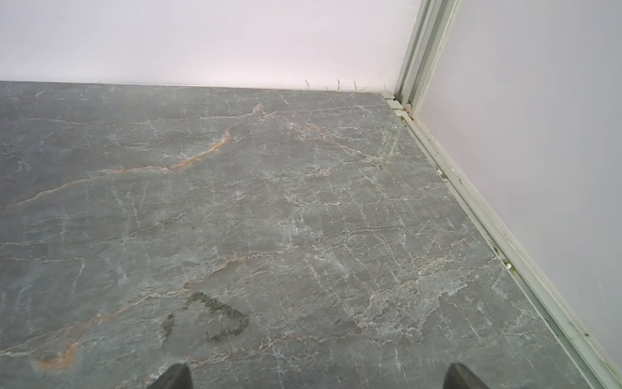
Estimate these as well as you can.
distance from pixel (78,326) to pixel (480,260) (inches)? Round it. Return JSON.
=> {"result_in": 11}
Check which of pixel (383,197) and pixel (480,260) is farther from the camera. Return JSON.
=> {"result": "pixel (383,197)"}
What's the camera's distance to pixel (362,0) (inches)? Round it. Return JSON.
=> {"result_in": 16}
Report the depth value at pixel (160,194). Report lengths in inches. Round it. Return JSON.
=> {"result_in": 10}
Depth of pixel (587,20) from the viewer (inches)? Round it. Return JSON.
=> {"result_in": 10}
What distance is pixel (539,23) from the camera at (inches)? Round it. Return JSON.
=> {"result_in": 11}
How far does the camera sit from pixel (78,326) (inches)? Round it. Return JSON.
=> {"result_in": 7}
